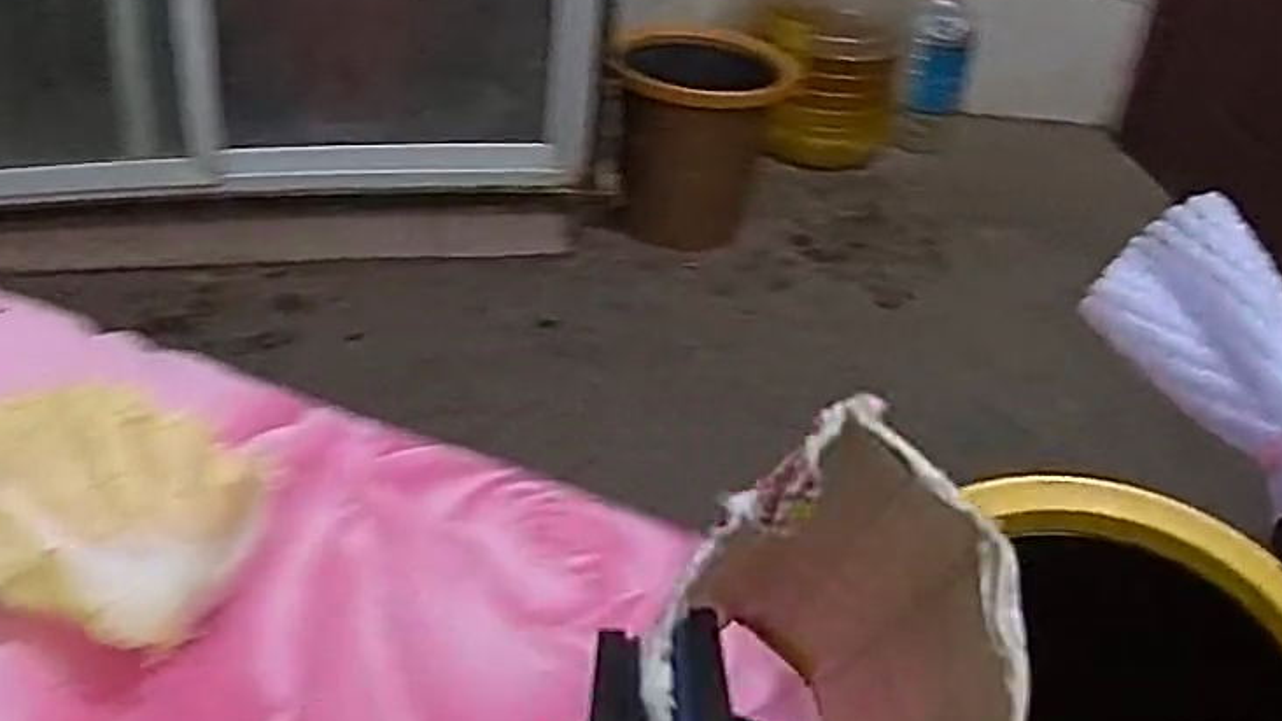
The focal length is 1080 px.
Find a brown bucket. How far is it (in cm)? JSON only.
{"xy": [699, 133], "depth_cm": 143.9}
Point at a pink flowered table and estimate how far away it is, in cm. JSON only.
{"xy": [384, 606], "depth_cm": 34.5}
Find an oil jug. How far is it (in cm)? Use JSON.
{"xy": [831, 28], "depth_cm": 168.8}
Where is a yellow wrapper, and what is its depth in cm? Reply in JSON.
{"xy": [86, 510], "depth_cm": 36.8}
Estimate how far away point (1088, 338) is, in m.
1.503
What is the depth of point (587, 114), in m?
1.362
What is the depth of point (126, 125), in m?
1.263
